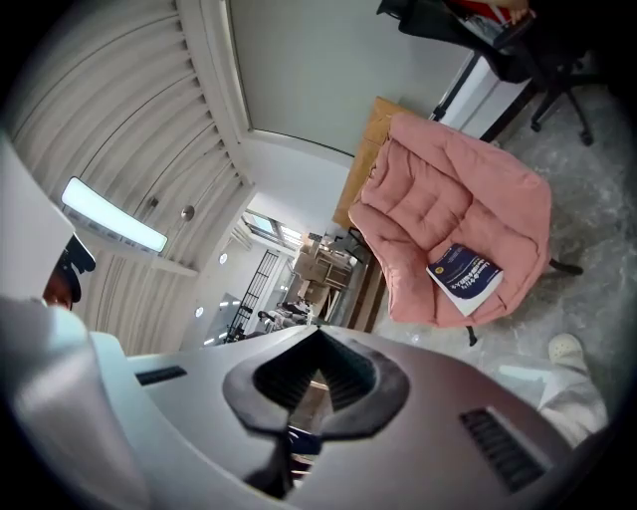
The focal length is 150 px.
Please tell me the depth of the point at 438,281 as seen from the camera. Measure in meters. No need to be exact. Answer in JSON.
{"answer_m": 0.42}
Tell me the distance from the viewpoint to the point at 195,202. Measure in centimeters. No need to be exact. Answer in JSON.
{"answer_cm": 157}
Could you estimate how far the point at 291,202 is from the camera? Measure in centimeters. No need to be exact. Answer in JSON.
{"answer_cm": 248}
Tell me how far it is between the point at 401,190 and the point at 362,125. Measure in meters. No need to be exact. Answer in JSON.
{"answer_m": 1.01}
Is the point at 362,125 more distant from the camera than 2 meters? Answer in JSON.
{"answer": false}
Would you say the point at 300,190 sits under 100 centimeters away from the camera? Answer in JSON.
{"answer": false}
